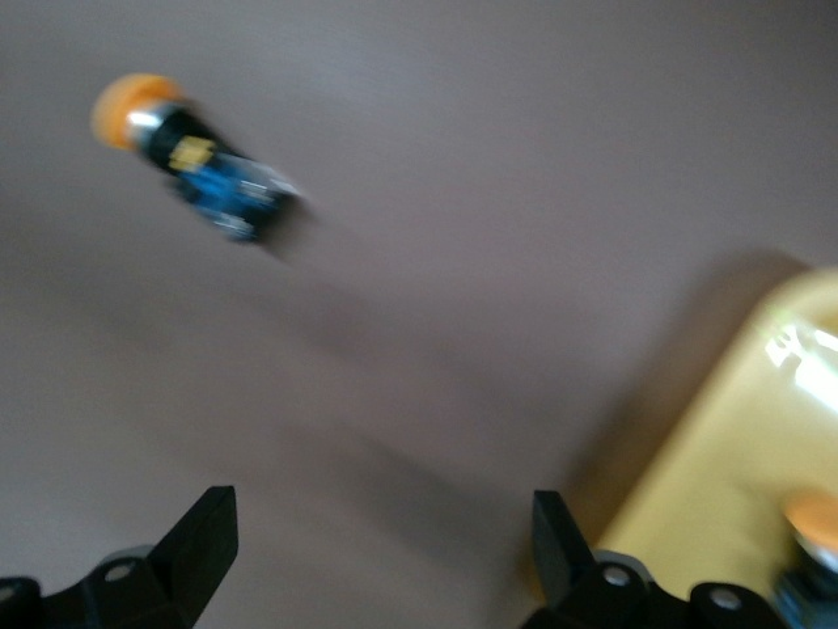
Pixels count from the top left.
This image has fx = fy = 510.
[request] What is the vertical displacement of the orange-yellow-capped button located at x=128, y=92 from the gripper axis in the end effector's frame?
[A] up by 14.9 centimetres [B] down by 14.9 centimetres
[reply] A
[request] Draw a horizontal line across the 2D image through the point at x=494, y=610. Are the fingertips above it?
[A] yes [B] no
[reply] A
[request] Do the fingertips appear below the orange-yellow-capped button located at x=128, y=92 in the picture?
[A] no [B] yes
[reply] B
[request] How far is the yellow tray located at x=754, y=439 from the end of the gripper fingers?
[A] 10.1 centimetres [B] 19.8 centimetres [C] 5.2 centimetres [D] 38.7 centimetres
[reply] B
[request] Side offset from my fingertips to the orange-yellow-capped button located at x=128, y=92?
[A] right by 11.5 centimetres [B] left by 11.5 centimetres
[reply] B
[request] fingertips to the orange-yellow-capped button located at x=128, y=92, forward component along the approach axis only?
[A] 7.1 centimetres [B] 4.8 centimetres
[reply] A
